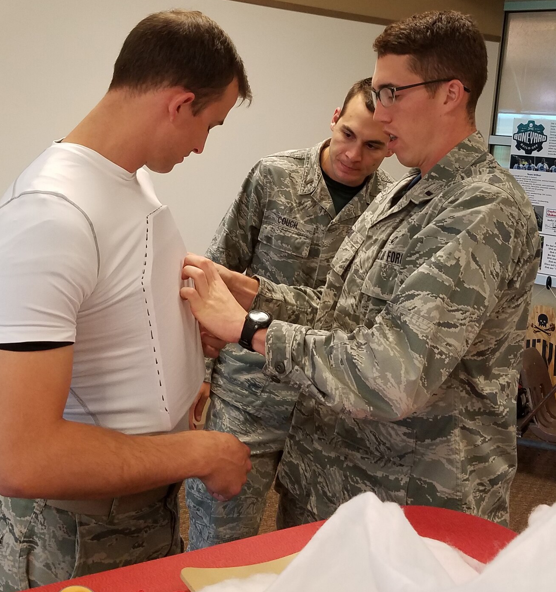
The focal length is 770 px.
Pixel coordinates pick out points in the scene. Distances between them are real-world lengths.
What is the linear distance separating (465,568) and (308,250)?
1.68 metres

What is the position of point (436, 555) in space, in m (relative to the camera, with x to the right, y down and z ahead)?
(0.20, 0.33, 0.98)

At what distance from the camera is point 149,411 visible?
4.35ft

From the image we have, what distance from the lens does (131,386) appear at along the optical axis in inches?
51.6

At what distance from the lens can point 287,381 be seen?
153cm

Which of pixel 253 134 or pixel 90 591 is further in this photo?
pixel 253 134

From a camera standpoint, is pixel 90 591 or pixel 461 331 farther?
pixel 461 331

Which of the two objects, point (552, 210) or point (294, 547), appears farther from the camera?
point (552, 210)

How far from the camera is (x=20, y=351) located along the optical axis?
1087 mm

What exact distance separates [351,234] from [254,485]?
0.96 meters

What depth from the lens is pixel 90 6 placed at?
3.57m

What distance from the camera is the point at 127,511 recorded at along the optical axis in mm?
1346

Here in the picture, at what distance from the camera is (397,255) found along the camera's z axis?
1.59 metres

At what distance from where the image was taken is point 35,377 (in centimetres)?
109

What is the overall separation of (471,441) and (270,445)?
982mm

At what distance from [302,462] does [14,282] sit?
0.89m

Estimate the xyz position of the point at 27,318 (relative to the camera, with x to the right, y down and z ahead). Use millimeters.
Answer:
(-347, 32, 1083)

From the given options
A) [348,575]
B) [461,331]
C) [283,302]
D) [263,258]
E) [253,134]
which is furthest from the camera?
[253,134]

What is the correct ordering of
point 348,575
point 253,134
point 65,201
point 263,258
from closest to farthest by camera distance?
1. point 348,575
2. point 65,201
3. point 263,258
4. point 253,134

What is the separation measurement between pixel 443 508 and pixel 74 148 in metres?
0.96

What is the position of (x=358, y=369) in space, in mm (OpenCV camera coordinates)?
(148, 133, 1403)

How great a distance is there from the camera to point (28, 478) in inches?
44.0

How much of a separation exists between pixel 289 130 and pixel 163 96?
2.83 m
